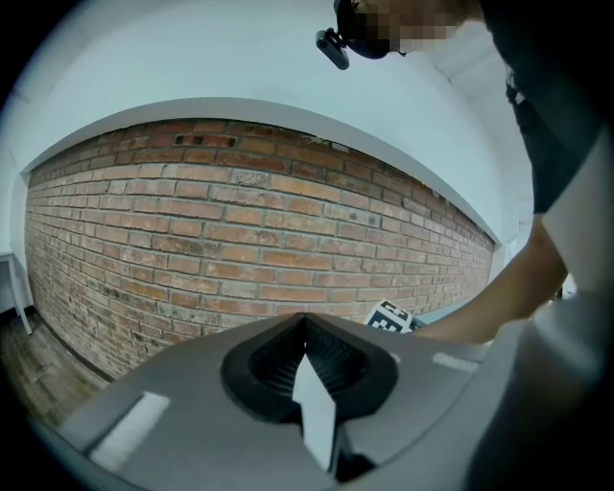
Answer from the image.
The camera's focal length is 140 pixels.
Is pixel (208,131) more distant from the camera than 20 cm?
Yes
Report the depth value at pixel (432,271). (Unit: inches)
The camera is 25.7 in from pixel (432,271).
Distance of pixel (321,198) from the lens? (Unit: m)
Depth: 0.460 m.
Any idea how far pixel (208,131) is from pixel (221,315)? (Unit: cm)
Around 60.9 cm.
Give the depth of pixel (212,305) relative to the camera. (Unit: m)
It's roughly 0.401 m from the lens.
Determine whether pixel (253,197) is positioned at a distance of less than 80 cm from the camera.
Yes
